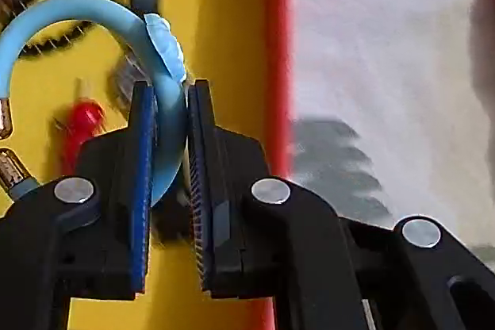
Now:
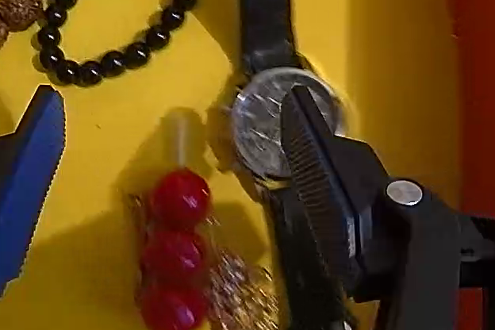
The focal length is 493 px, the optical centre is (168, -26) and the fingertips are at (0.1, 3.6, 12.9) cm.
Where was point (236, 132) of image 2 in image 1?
[123, 86]
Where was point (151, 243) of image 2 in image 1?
[66, 153]
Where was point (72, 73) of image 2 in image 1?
[24, 52]
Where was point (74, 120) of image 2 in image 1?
[21, 80]
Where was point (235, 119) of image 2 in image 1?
[123, 79]
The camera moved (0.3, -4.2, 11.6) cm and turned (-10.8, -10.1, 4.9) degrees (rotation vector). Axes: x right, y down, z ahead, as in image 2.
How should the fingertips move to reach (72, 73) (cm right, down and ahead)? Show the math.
Same point in image 1: (24, 52)
Lens distortion: small
Without the rotation = (24, 52) rotated by (10.8, 10.1, -4.9) degrees = (119, -35)
Parallax in y = -35 − 73 = -108 px
Pixels from centre = -35 − (-26) = -9 px
Depth = (focal length × move down − pixels from centre × move ahead) / parallax = (493 × (-4.2) − (-9) × 11.6) / (-108) = (-2070.6 − (-104.4)) / (-108) = -1966.2 / (-108) = 18.2 cm
Right of the camera ≈ -3.7 cm
Down from the camera ≈ 3.8 cm
From the fingertips = (right, down, depth) − fingertips = (-3.7, 3.8, 18.2) − (0.1, 3.6, 12.9) = (-3.8, 0.2, 5.3) cm
Would closing now pinch that exact spot? no
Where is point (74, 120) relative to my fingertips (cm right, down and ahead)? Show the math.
Same point in image 1: (21, 80)
Lens distortion: small
Without the rotation = (21, 80) rotated by (10.8, 10.1, -4.9) degrees = (119, -9)
Parallax in y = -9 − 120 = -129 px
Pixels from centre = -9 − (-26) = 17 px
Depth = (focal length × move down − pixels from centre × move ahead) / parallax = (493 × (-4.2) − 17 × 11.6) / (-129) = (-2070.6 − 197.2) / (-129) = -2267.8 / (-129) = 17.6 cm
Right of the camera ≈ -3.5 cm
Down from the camera ≈ 5.4 cm
From the fingertips = (right, down, depth) − fingertips = (-3.5, 5.4, 17.6) − (0.1, 3.6, 12.9) = (-3.6, 1.8, 4.7) cm
Would closing now pinch that exact spot? no
